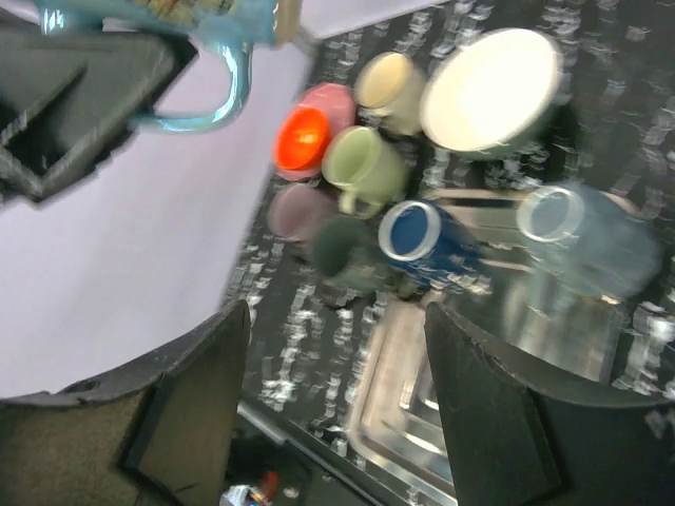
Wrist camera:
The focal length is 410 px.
Q1. Along the tool's pointing axis, how far past the tip is the blue mug at (x=425, y=242)? (Unit: centimetres)
A1. 21.4

Q2. Where does the blue mug at (x=425, y=242) sit, left or right, with respect to the gripper?
A2. right

